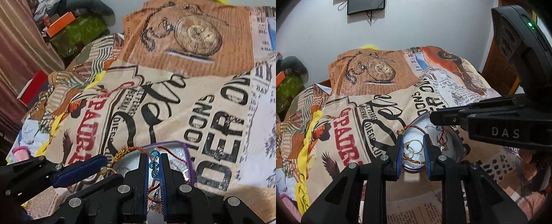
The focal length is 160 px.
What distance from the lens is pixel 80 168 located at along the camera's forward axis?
0.130 meters

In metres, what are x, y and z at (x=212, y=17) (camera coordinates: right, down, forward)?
(0.220, -0.295, 0.374)

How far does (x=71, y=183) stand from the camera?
12.6 centimetres

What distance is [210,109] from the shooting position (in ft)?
0.601

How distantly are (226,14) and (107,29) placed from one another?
1.451 meters

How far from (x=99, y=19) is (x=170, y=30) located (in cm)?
134.0

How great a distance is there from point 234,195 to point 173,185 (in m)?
0.097

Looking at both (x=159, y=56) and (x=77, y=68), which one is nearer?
(x=159, y=56)

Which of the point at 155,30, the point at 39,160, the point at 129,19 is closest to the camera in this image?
the point at 39,160

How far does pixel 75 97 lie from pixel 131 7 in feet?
4.263

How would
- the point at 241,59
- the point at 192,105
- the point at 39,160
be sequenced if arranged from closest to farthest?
the point at 39,160 → the point at 192,105 → the point at 241,59

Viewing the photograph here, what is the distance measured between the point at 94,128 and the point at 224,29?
1.403 feet

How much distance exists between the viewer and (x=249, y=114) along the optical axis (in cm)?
16.3

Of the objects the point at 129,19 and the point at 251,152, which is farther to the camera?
the point at 129,19

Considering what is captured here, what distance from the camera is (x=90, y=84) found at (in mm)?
500

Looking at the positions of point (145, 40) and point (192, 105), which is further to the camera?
point (145, 40)

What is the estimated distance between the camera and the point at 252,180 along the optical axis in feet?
0.388

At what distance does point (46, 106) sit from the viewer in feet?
2.363

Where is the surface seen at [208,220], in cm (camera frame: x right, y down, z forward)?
(3.0, 4.7, 5.0)

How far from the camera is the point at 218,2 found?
2.663ft

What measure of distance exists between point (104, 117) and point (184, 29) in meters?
0.307

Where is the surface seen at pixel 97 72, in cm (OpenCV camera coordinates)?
(-22.4, -21.1, 80.9)

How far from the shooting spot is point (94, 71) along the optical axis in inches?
32.33
